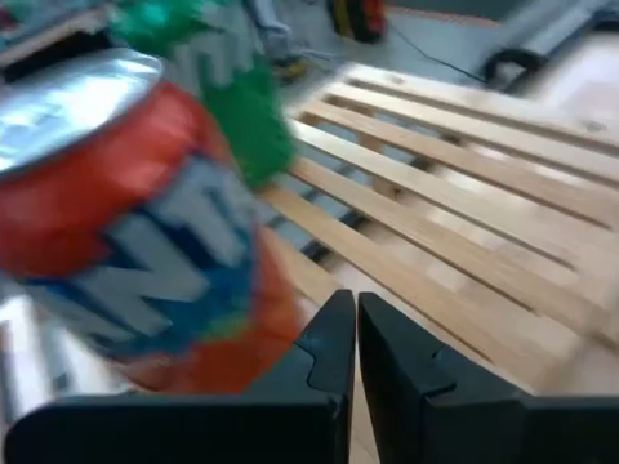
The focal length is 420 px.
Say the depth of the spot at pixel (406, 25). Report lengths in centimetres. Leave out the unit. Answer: 287.4
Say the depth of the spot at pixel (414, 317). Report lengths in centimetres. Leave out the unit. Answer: 17.2
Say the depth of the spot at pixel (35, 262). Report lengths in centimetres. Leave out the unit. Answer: 10.2
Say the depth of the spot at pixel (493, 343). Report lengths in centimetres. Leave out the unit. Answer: 15.1
